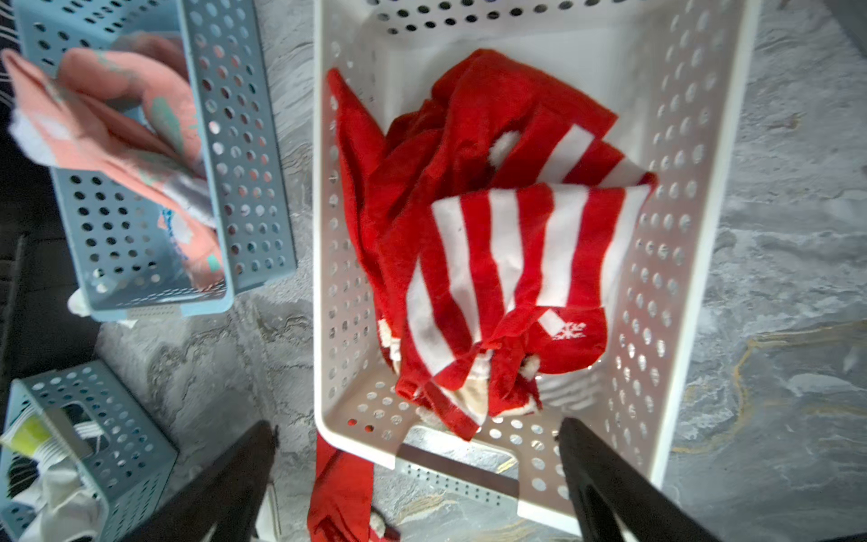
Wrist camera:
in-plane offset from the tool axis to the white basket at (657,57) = Right 15 cm, up 11 cm.
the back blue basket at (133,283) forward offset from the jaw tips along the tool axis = 23 cm.
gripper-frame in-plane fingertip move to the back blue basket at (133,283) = Left 32 cm, down 8 cm.
